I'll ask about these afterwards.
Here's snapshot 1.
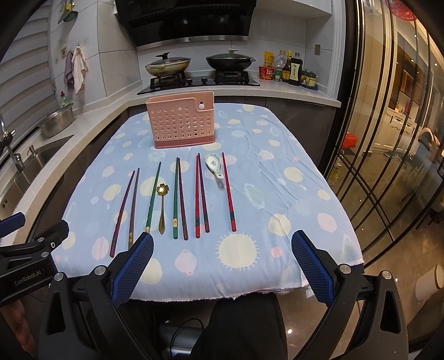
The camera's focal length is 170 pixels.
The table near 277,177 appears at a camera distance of 39.0 cm.
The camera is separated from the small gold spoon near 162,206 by 32.7 cm.
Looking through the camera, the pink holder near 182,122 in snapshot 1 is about 43.6 cm away.
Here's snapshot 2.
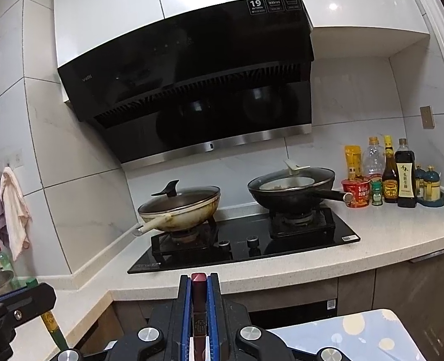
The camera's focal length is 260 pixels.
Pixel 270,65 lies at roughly 80.2 cm from the camera.
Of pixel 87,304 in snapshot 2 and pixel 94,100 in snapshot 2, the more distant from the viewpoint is pixel 94,100 in snapshot 2.
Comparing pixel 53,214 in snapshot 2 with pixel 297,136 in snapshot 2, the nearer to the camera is pixel 53,214 in snapshot 2.
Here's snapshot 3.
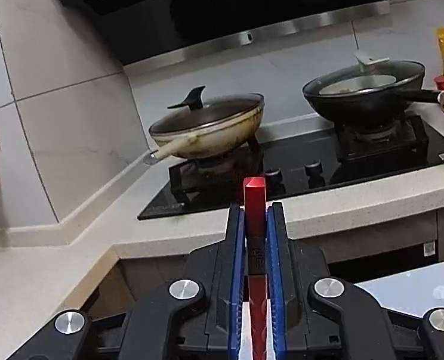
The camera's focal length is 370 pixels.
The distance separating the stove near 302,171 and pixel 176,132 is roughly 31.6 cm.
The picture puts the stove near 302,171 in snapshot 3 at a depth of 87.4 cm.
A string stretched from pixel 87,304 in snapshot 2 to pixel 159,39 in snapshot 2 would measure 85.4 cm.
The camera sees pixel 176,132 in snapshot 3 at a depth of 88.0 cm.
